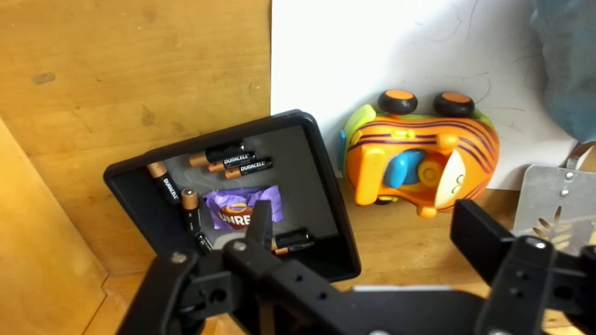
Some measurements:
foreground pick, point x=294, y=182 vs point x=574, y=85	point x=574, y=85
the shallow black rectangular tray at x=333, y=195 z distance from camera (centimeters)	27
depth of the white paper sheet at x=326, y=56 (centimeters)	26
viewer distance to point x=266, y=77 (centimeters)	27
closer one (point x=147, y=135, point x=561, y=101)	point x=561, y=101
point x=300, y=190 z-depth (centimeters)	32
